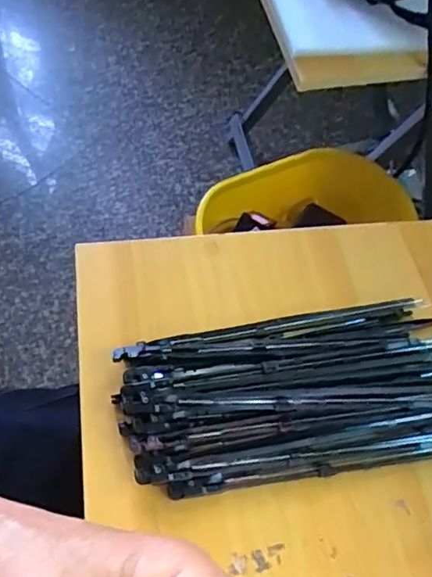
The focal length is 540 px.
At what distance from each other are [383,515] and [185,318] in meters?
0.15

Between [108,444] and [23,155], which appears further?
[23,155]

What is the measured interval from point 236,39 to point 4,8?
21.61 inches

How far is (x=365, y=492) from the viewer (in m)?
0.30

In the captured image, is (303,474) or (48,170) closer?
(303,474)

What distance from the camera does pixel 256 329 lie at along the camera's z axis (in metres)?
0.34

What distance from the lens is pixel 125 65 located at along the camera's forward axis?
119.1 centimetres

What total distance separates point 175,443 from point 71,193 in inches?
32.18

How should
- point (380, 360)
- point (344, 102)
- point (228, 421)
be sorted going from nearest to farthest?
point (228, 421)
point (380, 360)
point (344, 102)

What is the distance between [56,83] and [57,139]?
151mm

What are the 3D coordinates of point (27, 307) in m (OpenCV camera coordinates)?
(-0.323, 0.033, 0.892)

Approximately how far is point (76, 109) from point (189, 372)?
942 mm

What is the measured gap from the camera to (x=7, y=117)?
1.10 m

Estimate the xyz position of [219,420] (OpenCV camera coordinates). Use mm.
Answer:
(1, 71, 294)

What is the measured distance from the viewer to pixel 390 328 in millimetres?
345

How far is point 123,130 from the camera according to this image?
3.647 feet

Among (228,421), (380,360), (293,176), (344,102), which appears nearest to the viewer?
(228,421)

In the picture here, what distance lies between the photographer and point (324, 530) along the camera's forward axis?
0.940 feet

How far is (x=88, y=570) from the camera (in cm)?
15.8

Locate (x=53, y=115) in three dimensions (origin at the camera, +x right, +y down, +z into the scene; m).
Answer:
(-0.341, -0.361, 1.103)

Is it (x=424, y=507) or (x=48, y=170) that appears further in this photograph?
(x=48, y=170)

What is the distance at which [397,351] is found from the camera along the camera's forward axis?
332mm

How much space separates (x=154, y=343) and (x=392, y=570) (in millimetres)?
170
